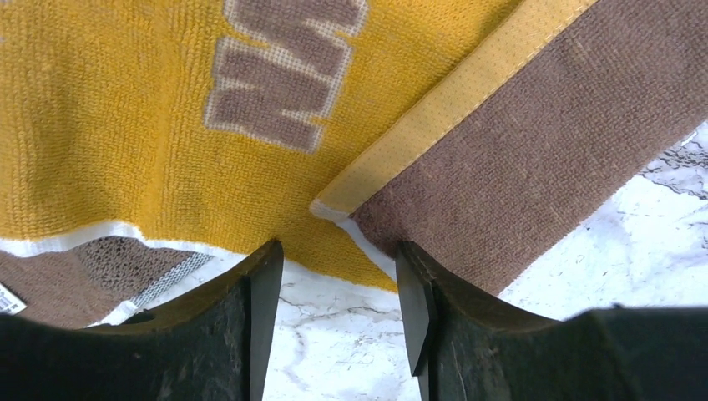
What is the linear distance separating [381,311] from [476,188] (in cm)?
8.2

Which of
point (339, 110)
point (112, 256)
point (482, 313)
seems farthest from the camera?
point (112, 256)

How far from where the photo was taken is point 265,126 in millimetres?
120

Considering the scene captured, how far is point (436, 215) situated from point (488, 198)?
2.0 centimetres

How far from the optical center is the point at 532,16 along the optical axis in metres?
0.104

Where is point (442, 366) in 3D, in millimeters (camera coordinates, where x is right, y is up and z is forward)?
(18, -35, 78)

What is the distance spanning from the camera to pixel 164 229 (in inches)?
5.44

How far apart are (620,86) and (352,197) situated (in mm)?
94

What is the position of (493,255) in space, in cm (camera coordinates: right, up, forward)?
(5.5, -2.1, 14.7)

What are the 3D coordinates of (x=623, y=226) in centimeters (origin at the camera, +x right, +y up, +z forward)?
(11.8, -1.1, 15.9)

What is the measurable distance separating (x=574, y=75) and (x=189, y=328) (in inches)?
4.97

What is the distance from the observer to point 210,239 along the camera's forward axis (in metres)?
0.145

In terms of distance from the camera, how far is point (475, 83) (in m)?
0.111

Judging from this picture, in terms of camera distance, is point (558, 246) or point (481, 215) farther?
point (558, 246)

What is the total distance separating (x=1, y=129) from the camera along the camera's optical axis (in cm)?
10.1

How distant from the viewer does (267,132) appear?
121mm

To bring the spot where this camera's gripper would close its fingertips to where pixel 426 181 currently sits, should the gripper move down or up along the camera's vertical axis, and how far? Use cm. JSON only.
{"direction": "up", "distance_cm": 2.6}

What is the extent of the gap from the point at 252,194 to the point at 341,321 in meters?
0.085

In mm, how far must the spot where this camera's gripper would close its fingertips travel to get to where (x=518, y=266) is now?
74

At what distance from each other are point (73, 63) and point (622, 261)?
0.754ft

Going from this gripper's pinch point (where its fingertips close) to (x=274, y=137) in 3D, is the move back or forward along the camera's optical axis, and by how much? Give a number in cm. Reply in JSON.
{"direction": "back", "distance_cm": 2.7}

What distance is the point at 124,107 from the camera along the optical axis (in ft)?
0.383

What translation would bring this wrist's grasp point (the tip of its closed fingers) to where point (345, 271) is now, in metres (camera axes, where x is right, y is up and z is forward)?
(0.002, -0.011, 0.009)

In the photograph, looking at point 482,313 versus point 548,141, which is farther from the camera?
point 548,141

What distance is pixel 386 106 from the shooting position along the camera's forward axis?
0.117 metres

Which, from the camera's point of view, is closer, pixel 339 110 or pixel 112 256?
pixel 339 110

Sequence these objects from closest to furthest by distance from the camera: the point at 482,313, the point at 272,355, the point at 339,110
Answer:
the point at 482,313 < the point at 339,110 < the point at 272,355
